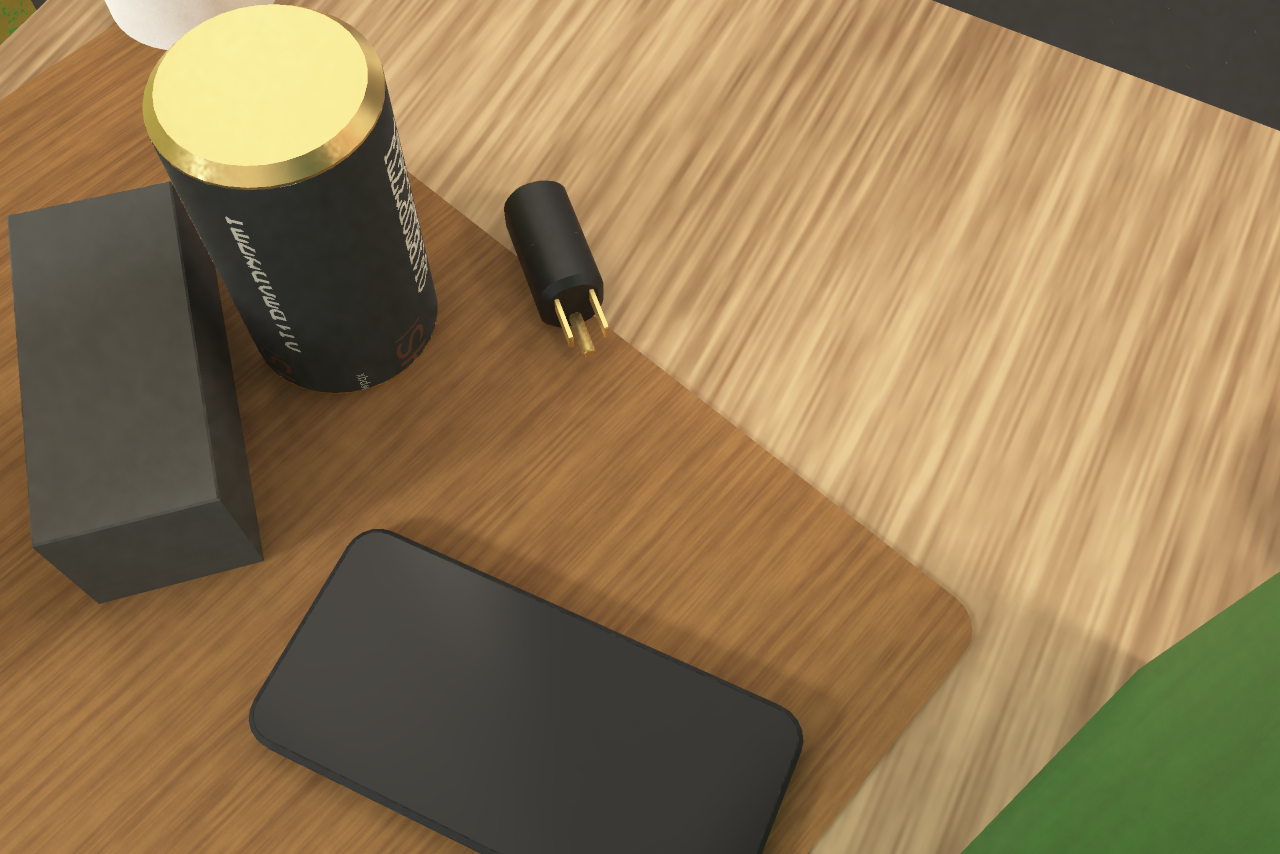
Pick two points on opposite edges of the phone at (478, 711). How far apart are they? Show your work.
Real size ≈ 15.7 cm
Edges: (297, 630), (766, 840)
Size in pixels = √((766 − 297)² + (840 − 630)²) = 514 px
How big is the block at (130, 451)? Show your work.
Real size ≈ 13.0 cm
Edges: (88, 199), (154, 589)
Size in pixels = √((154 − 88)² + (589 − 199)²) = 396 px
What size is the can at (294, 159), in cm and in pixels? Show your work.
Real size ≈ 13.0 cm
Edges: (222, 14), (401, 372)
Size in pixels = √((401 − 222)² + (372 − 14)²) = 400 px
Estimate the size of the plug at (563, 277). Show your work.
Real size ≈ 6.6 cm
Edges: (528, 184), (592, 354)
Size in pixels = √((592 − 528)² + (354 − 184)²) = 182 px
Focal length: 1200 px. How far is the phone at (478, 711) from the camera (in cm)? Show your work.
Depth = focal length × real size ÷ size in pixels = 1200 × 15.7 ÷ 514 = 36.7 cm
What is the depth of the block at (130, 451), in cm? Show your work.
Depth = focal length × real size ÷ size in pixels = 1200 × 13.0 ÷ 396 = 39.4 cm
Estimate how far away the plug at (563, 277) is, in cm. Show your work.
Depth = focal length × real size ÷ size in pixels = 1200 × 6.6 ÷ 182 = 43.5 cm
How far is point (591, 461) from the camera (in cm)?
41.2
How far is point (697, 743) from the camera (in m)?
0.361
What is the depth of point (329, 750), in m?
0.358
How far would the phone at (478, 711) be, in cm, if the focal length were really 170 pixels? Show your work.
Depth = focal length × real size ÷ size in pixels = 170 × 15.7 ÷ 514 = 5.2 cm
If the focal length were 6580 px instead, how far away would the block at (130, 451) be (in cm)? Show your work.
Depth = focal length × real size ÷ size in pixels = 6580 × 13.0 ÷ 396 = 216.0 cm
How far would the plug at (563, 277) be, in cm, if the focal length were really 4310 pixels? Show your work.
Depth = focal length × real size ÷ size in pixels = 4310 × 6.6 ÷ 182 = 156.3 cm
